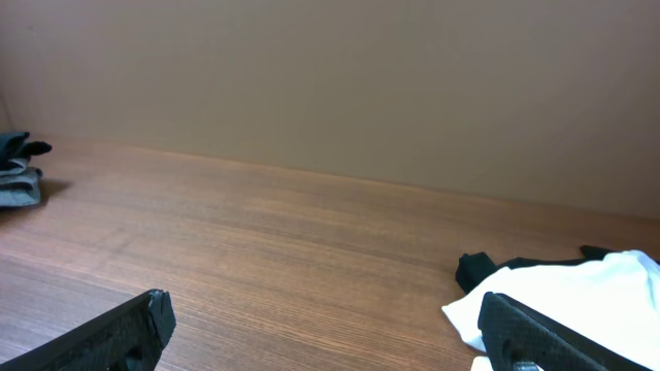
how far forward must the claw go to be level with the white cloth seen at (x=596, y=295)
18.2 centimeters
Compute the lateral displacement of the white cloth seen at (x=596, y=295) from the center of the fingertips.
26.5 centimeters right
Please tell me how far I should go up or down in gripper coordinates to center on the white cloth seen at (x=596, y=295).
16.4 centimeters down
